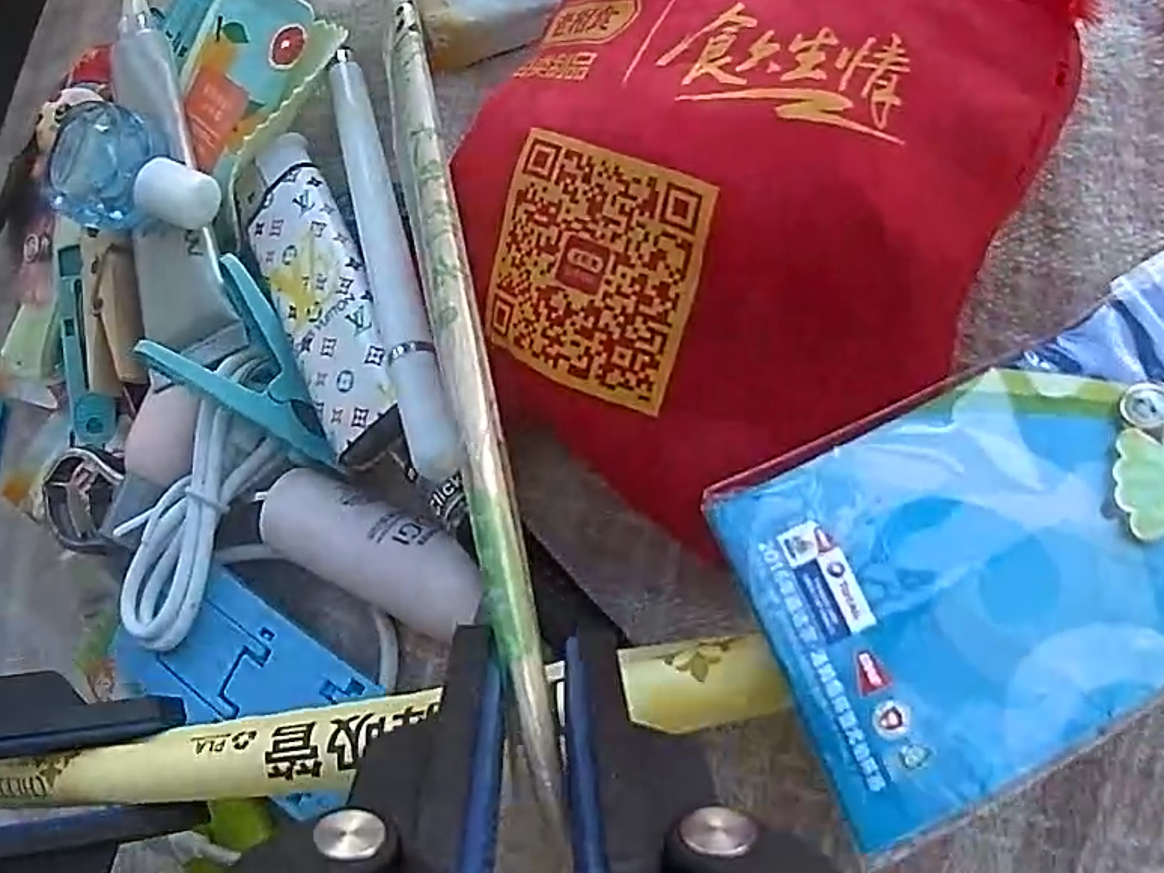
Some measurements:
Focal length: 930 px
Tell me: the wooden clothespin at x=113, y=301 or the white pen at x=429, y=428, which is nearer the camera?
Looks like the white pen.
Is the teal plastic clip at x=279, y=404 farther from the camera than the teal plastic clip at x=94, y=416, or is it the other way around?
The teal plastic clip at x=94, y=416 is the farther one.
